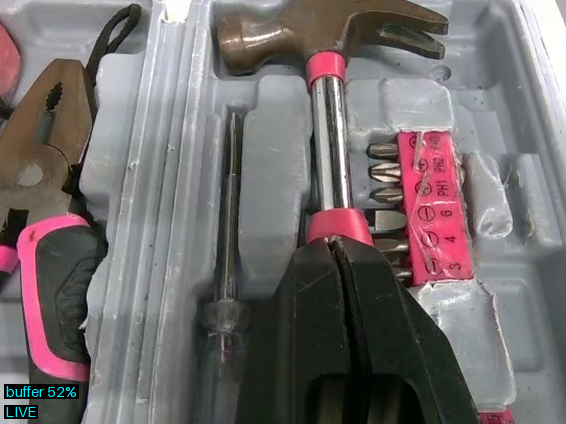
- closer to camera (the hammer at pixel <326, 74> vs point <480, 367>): point <480, 367>
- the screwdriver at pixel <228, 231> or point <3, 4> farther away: point <3, 4>
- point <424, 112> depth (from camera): 128mm
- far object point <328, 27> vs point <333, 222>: point <328, 27>
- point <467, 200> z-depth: 121mm
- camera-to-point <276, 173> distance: 123mm
